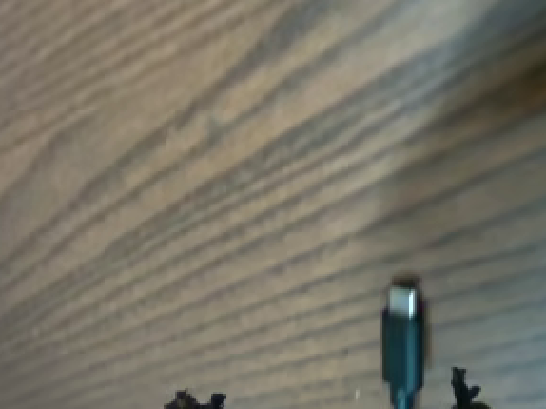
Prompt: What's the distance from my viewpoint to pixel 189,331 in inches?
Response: 8.3 in.

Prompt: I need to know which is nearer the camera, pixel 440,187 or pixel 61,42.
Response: Pixel 440,187.

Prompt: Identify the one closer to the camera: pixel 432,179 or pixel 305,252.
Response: Pixel 432,179.

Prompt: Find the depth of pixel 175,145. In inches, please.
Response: 7.3 in.

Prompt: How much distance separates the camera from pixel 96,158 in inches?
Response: 8.1 in.

